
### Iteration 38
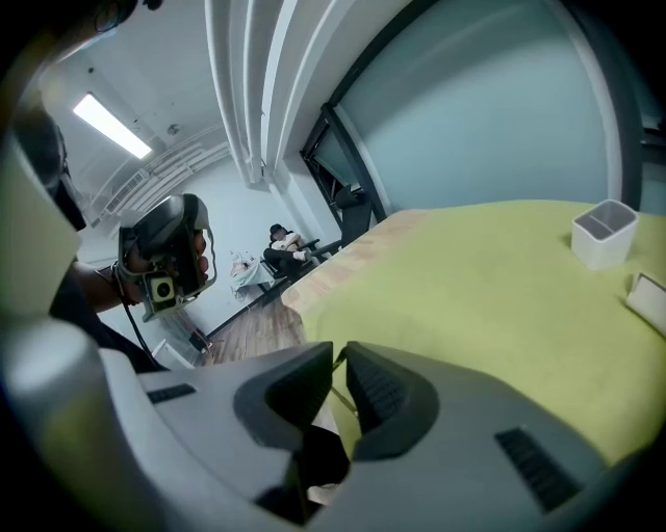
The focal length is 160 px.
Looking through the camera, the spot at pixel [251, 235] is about 2.5 meters away.
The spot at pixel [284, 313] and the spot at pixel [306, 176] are 1.9 meters apart.

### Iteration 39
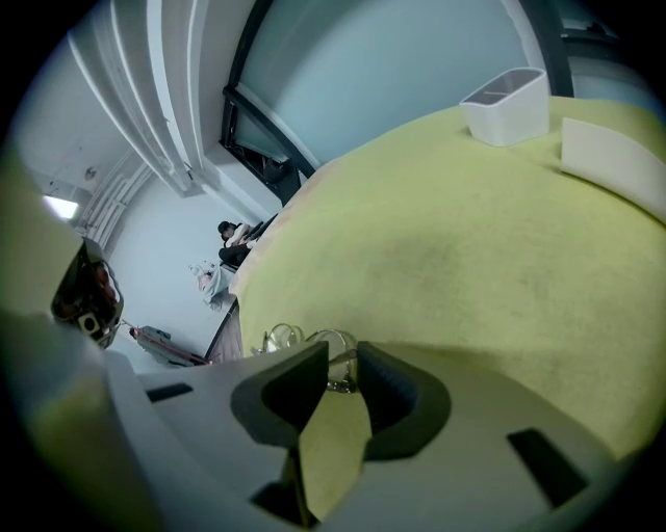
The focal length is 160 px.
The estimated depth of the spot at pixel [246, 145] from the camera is 1.5 meters.
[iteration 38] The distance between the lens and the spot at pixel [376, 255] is 0.5 meters.
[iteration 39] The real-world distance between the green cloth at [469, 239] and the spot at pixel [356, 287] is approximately 0.1 meters.
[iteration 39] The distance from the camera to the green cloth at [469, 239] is 0.1 meters.
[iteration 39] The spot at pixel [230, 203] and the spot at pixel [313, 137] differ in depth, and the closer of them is the spot at pixel [313, 137].
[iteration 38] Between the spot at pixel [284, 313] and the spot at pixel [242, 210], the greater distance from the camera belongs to the spot at pixel [242, 210].
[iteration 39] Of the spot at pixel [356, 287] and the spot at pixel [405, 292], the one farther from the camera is the spot at pixel [356, 287].
